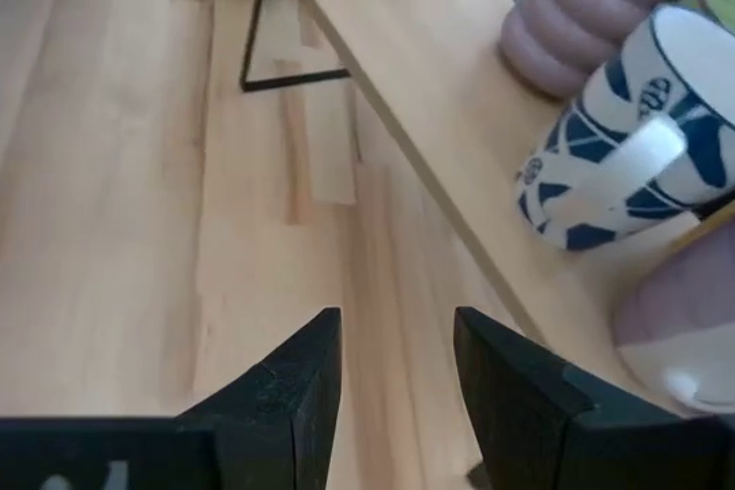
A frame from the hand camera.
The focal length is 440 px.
The end effector points straight at the mug at (678, 128) after shifting 115 millimetres to the right and 39 millimetres up.
To grasp the white handle at (654, 147), the jaws have to slide right.
The gripper's remaining advance to be level with the white handle at (654, 147) is 75 millimetres.
Moving straight along its axis, the tool tip reaches the level of the mug at (678, 128) after 84 millimetres.
